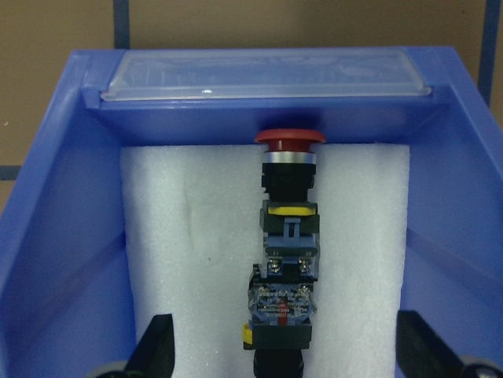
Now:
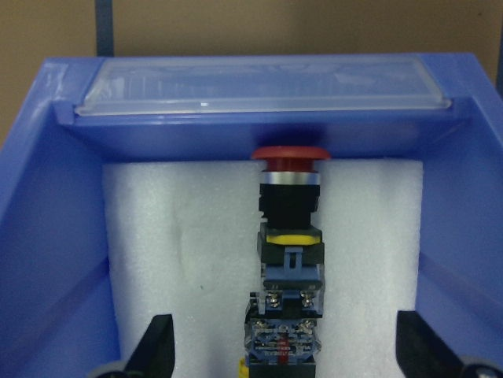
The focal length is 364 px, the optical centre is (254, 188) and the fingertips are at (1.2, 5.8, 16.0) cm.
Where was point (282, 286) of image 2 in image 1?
[282, 253]
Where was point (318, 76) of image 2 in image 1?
[315, 67]
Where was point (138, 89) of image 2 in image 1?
[155, 77]
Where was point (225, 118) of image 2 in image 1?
[233, 103]
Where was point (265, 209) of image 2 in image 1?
[267, 185]
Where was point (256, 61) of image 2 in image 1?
[259, 53]
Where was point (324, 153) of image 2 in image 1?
[319, 135]
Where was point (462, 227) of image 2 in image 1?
[443, 202]
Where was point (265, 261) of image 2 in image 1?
[267, 231]
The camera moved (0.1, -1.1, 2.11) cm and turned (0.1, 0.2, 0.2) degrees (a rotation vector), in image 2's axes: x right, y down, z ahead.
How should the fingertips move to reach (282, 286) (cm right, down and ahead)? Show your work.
In image 1: (282, 253)
Lens distortion: small
With the camera's turn undone = (282, 253) rotated by (-0.1, -0.2, -0.2) degrees = (281, 254)
Shift in y = 254 - 286 = -32 px
Pixels from centre = 254 - 188 = 66 px
Depth = (focal length · move down - pixels from centre · move ahead) / shift = (364 · (-1.1) - 66 · 2.11) / (-32) = (-400.4 - 139.26) / (-32) = -539.66 / (-32) = 16.9 cm
Right of the camera = (x - centre x) · depth / focal length = (282 - 254) · 16.9 / 364 = 1.3 cm
Down from the camera = (y - centre y) · depth / focal length = (286 - 188) · 16.9 / 364 = 4.5 cm
Offset = (right, down, depth) - fingertips = (1.3, 4.5, 16.9) - (1.2, 5.8, 16.0) = (0.1, -1.3, 0.9) cm
Would closing now pinch that exact spot? maybe
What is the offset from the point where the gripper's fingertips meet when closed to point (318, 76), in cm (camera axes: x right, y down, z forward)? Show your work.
In image 1: (315, 67)
Lens distortion: small
With the camera's turn undone = (315, 67) rotated by (-0.1, -0.2, -0.2) degrees = (313, 68)
Shift in y = 68 - 76 = -8 px, too small to triangulate
Depth by eye ≈ 16.3 cm
Right of the camera = (x - centre x) · depth / focal length = (318 - 254) · 16.3 / 364 = 2.9 cm
Down from the camera = (y - centre y) · depth / focal length = (76 - 188) · 16.3 / 364 = -5.0 cm
Offset = (right, down, depth) - fingertips = (2.9, -5.0, 16.3) - (1.2, 5.8, 16.0) = (1.7, -10.8, 0.3) cm
Would closing now pinch that exact spot? no
